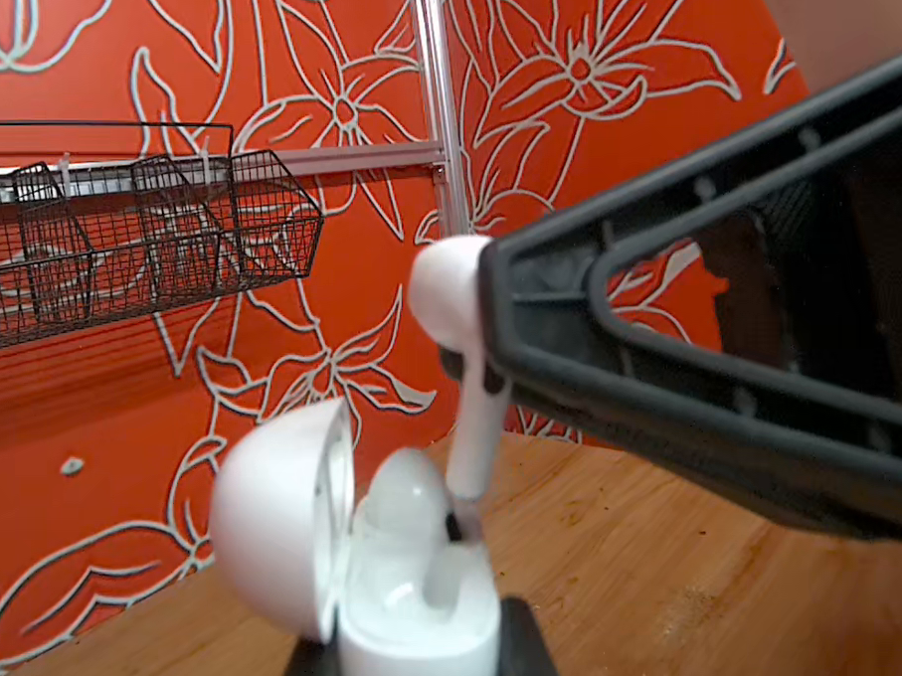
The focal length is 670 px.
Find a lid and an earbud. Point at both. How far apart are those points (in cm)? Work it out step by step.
Lid: at (287, 473), depth ≈ 8.5 cm
Earbud: at (446, 262), depth ≈ 8.7 cm
Gap across the image ≈ 3.2 cm
Depth gap = 8.7 − 8.5 = 0.2 cm
Total distance = √(gap across the image² + depth gap²) = √(3.2² + 0.2²) = 3.2 cm
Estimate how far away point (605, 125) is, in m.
0.861
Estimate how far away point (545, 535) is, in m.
0.661
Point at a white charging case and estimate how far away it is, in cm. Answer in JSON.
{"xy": [367, 582], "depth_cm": 8.3}
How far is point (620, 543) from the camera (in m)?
0.624
